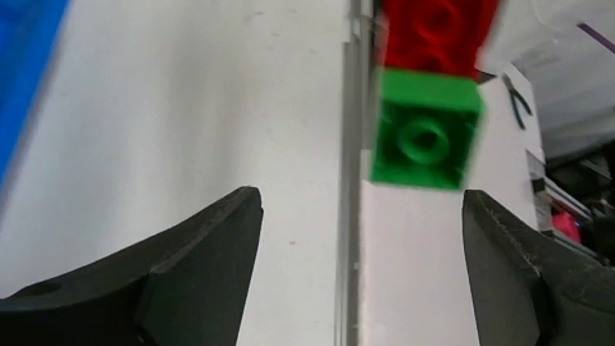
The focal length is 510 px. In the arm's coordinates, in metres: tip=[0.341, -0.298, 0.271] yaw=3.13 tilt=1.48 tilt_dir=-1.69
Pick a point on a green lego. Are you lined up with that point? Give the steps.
Green lego: at (431, 112)
Going straight down, the gripper lands at: (33, 316)
Gap right in the picture ≈ 0.002 m
Gap up in the picture ≈ 0.021 m
Picture right, in the arm's axes = (cos(yaw), sin(yaw)) = (cos(3.13), sin(3.13)) = (-1.000, 0.012)
Picture up, in the arm's axes = (-sin(yaw), cos(yaw)) = (-0.012, -1.000)
Move = gap right × picture right + gap up × picture up = 0.002 × (-1.000, 0.012) + 0.021 × (-0.012, -1.000) = (-0.002, -0.021) m
New position = tip + move = (0.341, -0.298) + (-0.002, -0.021) = (0.339, -0.319) m
Distance to move = √((-0.002)² + (-0.021)²) = 0.021 m
Lined up (within 0.02 m)? 0.021 ≥ 0.02, so no
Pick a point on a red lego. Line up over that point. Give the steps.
Red lego: at (440, 13)
Going straight down, the gripper lands at: (33, 316)
Gap right in the picture ≈ -0.005 m (as if seen from straight overhead; perspective puts the point's pixel right of the landing spot)
Gap up in the picture ≈ 0.049 m
Picture right, in the arm's axes = (cos(yaw), sin(yaw)) = (cos(3.13), sin(3.13)) = (-1.000, 0.012)
Picture up, in the arm's axes = (-sin(yaw), cos(yaw)) = (-0.012, -1.000)
Move = gap right × picture right + gap up × picture up = -0.005 × (-1.000, 0.012) + 0.049 × (-0.012, -1.000) = (0.004, -0.049) m
New position = tip + move = (0.341, -0.298) + (0.004, -0.049) = (0.345, -0.347) m
Distance to move = √(0.004² + (-0.049)²) = 0.049 m
Lined up to begin with (within 0.02 m)? 0.049 ≥ 0.02, so no
